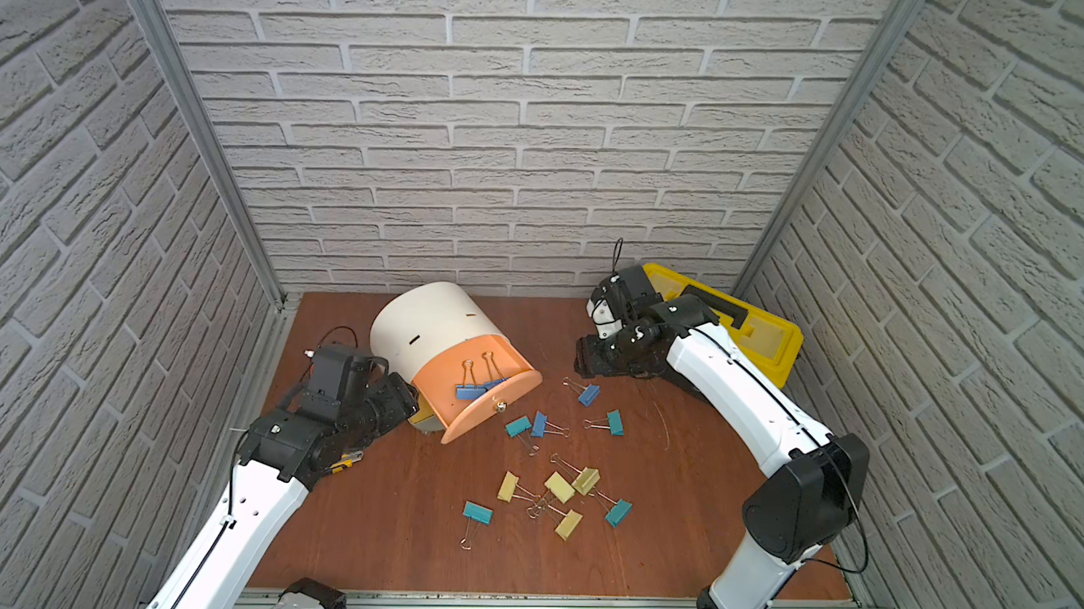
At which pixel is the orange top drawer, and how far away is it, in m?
(438, 384), 0.843 m
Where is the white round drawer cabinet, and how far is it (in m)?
(424, 320), 0.903 m
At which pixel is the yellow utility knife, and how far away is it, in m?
(348, 460), 0.935 m
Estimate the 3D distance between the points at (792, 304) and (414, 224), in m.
0.86
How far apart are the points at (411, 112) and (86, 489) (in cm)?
80.1
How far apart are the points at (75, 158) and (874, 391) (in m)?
1.27
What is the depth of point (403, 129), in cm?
92.9
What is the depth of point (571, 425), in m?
1.00
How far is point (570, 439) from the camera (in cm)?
98.6
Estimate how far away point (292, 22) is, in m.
0.79
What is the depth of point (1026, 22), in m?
0.59
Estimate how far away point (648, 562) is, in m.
0.83
